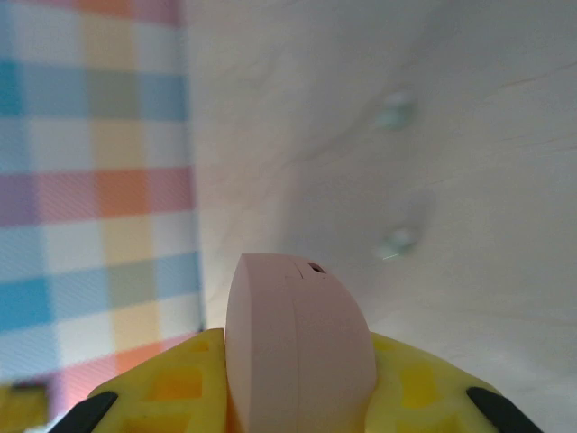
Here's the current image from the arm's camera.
nearer item, the spot at pixel (x=278, y=321) vs the spot at pixel (x=436, y=308):
the spot at pixel (x=278, y=321)
the beige worktop at (x=488, y=171) depth value:
194 mm
the spot at pixel (x=506, y=289) distance from viewpoint:
192 mm
the spot at pixel (x=138, y=212) depth (from camera):
669 mm
the spot at pixel (x=334, y=233) camera range:
316 mm
